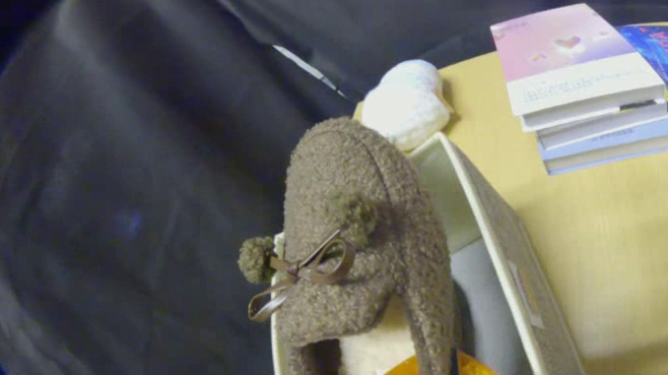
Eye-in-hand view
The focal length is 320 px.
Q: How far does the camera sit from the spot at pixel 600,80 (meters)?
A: Maybe 0.216 meters.
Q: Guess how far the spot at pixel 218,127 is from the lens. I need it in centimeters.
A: The depth is 63.8 centimeters.
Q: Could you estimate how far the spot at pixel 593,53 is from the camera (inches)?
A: About 9.4 inches.
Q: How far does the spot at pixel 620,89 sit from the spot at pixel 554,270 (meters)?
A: Looks like 0.215 meters.
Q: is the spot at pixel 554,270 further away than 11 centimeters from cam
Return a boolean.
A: True
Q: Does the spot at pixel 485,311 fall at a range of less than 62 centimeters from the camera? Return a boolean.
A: True
